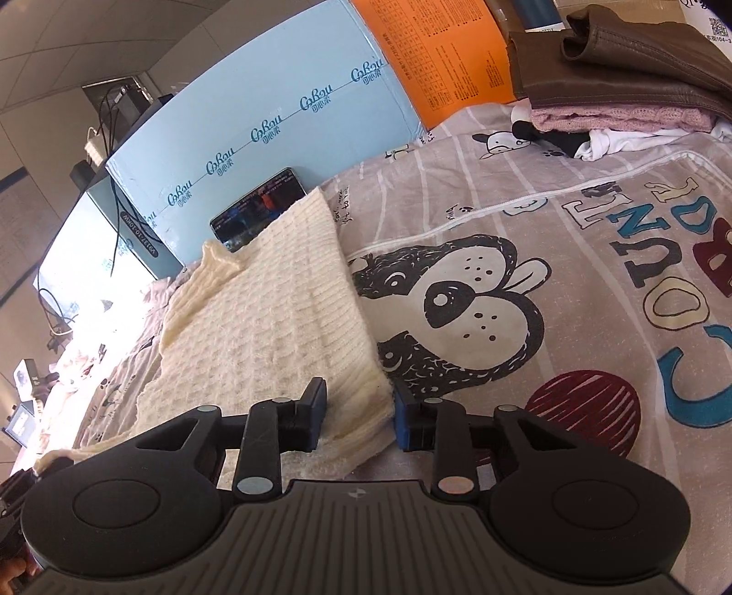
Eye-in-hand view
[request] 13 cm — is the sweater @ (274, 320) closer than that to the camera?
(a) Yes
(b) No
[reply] (b)
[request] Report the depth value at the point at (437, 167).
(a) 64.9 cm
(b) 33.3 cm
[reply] (b)
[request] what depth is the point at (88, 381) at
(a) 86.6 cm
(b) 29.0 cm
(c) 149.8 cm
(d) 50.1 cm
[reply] (d)
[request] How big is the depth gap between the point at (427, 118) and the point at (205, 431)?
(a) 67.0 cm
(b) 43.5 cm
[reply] (b)
